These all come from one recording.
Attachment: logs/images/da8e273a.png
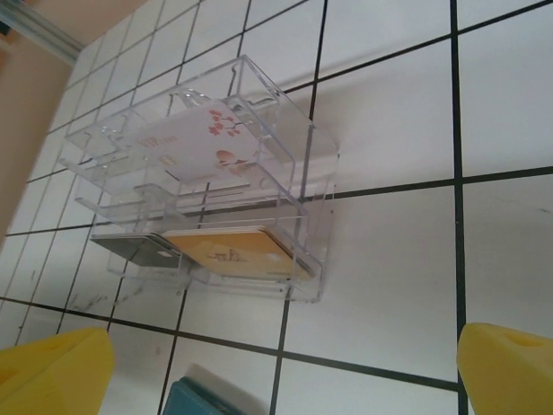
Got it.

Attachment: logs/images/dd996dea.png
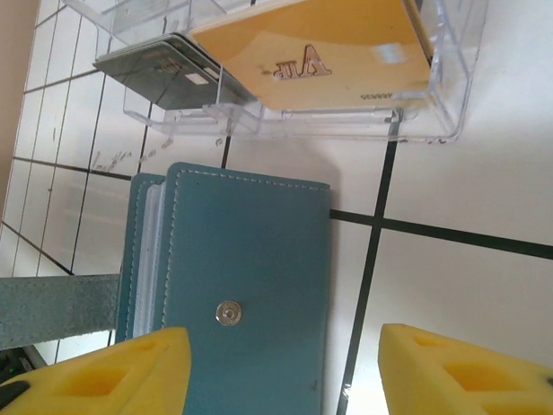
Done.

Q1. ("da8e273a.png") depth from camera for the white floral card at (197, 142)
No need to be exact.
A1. 198mm

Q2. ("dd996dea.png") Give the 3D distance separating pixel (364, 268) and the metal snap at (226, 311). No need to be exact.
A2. 56mm

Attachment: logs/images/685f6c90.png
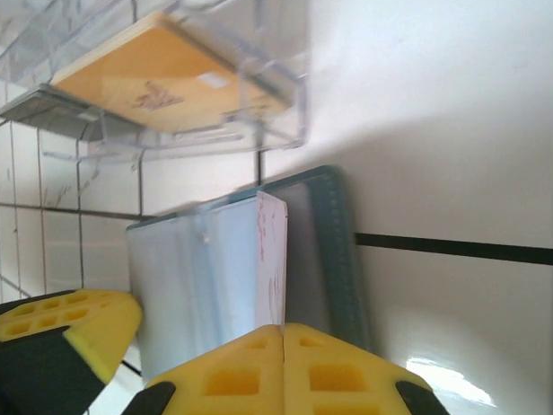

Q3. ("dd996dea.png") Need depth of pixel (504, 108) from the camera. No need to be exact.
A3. 114mm

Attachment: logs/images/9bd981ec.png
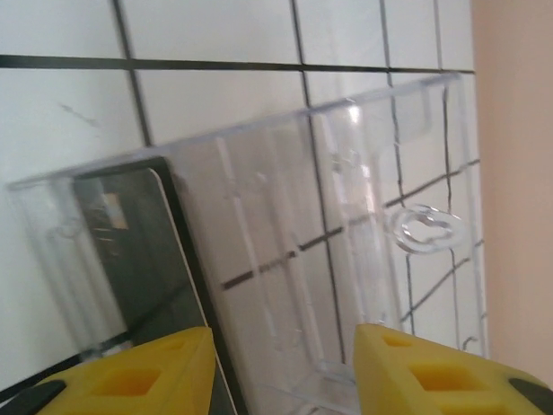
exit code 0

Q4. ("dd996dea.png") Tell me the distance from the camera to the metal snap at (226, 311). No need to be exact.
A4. 123mm

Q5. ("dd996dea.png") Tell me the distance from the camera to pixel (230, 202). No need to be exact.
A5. 127mm

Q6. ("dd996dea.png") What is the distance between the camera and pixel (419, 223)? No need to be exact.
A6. 128mm

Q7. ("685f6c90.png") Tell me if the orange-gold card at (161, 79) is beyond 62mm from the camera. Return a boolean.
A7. true

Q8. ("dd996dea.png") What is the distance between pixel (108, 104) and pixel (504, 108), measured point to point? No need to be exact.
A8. 316mm

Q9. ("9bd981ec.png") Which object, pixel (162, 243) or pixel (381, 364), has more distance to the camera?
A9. pixel (162, 243)

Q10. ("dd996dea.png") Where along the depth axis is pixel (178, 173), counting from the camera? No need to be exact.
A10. 118mm

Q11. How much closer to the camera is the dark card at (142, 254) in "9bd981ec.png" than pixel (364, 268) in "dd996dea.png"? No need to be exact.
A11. 35mm

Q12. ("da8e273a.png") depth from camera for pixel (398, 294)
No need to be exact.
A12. 183mm

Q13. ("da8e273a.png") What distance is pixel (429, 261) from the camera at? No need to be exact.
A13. 180mm

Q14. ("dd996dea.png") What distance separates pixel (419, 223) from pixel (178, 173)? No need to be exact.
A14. 87mm

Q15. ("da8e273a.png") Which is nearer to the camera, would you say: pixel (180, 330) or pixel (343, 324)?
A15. pixel (343, 324)

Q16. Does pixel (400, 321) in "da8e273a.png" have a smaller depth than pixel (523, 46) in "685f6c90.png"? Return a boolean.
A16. false

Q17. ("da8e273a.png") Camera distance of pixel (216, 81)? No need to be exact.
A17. 363mm

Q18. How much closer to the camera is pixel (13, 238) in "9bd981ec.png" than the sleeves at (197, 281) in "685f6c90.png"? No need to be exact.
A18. 50mm

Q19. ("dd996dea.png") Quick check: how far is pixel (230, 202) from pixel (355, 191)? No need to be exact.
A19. 53mm

